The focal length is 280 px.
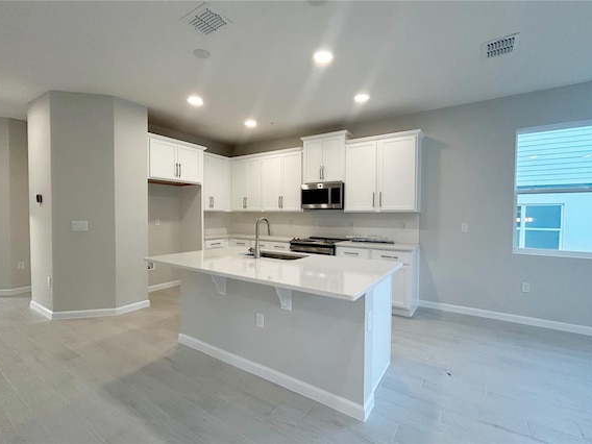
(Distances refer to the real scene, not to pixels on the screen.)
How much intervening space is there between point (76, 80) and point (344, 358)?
4.01 m

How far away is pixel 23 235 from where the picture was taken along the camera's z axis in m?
4.82

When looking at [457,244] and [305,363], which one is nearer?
[305,363]

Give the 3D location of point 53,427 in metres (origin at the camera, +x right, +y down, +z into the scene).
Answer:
(-1.53, 1.30, 1.81)

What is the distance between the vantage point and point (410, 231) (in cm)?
413

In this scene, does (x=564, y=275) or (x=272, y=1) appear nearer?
(x=272, y=1)

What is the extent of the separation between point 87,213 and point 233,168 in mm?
2658

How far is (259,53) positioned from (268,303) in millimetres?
2251

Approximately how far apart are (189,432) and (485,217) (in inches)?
154

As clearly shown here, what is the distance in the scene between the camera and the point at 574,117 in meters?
3.12

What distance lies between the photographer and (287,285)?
1701mm

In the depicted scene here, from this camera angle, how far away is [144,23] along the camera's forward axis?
7.28 feet

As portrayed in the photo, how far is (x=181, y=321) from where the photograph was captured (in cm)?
294

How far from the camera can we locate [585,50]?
7.99 feet

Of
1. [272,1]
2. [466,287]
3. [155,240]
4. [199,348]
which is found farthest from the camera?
[155,240]

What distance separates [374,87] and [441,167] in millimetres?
1541

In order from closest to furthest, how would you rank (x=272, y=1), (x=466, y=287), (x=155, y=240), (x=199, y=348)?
(x=272, y=1) < (x=199, y=348) < (x=466, y=287) < (x=155, y=240)

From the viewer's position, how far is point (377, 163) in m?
4.05

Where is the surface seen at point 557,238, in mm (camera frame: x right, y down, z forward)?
(3180, 196, 3308)

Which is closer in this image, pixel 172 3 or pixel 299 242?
pixel 172 3

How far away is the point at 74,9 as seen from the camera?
209cm

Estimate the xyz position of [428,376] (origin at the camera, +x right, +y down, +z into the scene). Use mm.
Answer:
(1115, 1293, 2303)

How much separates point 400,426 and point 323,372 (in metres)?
0.57
